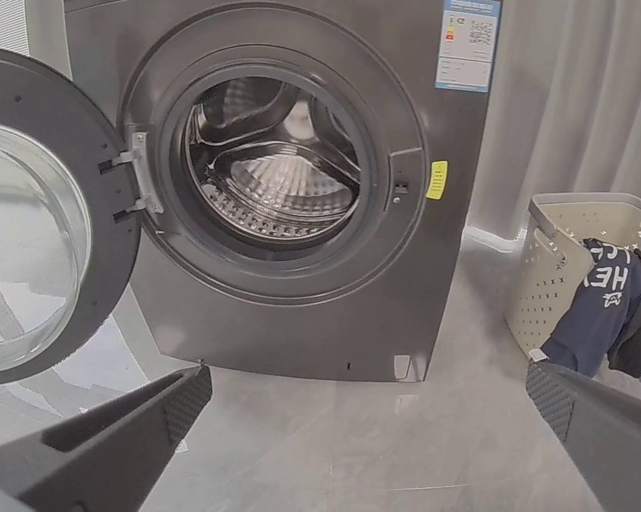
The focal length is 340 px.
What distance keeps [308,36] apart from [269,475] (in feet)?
2.274

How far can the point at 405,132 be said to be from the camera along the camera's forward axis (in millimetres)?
395

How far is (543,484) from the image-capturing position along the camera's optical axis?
1.616ft

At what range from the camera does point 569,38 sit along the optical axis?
651 mm

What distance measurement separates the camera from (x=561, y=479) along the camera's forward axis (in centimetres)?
49.0

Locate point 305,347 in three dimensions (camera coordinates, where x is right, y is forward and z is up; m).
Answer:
(-0.030, 0.654, -0.176)

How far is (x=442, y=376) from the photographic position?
722mm

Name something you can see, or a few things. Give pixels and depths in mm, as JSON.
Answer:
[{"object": "machine", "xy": [298, 132], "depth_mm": 693}]

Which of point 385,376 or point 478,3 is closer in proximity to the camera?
point 478,3

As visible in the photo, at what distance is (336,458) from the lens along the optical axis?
1.950 feet

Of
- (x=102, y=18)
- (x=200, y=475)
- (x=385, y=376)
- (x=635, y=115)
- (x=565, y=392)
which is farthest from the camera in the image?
(x=635, y=115)

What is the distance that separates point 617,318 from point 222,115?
0.887 m

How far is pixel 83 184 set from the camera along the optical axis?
0.403 metres

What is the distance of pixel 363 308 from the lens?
572 mm

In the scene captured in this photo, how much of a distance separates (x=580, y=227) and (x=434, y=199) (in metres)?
0.582

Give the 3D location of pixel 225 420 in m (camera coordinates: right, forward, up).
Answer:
(-0.194, 0.660, -0.335)

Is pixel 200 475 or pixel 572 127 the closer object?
pixel 200 475

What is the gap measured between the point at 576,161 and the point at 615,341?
0.650 metres
